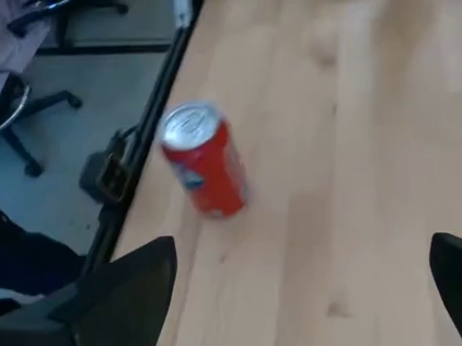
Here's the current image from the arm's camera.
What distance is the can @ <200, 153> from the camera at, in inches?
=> roughly 11.7in
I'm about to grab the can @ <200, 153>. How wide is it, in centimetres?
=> roughly 5.8cm
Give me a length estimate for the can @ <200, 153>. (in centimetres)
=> roughly 12.2cm
